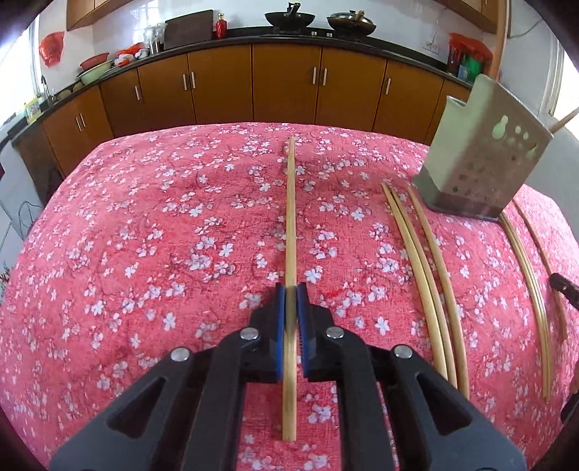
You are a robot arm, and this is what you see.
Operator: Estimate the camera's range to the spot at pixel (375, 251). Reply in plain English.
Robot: The spot at pixel (375, 251) sits 6.0 inches from the camera.
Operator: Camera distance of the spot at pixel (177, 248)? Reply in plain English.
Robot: From the viewpoint of this photo, the spot at pixel (177, 248) is 5.6 inches away.
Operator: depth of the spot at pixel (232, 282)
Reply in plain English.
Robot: The spot at pixel (232, 282) is at a depth of 5.2 inches.
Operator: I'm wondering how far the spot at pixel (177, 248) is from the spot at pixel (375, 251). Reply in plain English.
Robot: The segment joining the spot at pixel (375, 251) and the spot at pixel (177, 248) has a length of 5.6 inches.
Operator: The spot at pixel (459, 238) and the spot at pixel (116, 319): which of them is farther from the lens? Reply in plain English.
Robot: Given the spot at pixel (459, 238) and the spot at pixel (116, 319), the farther one from the lens is the spot at pixel (459, 238).
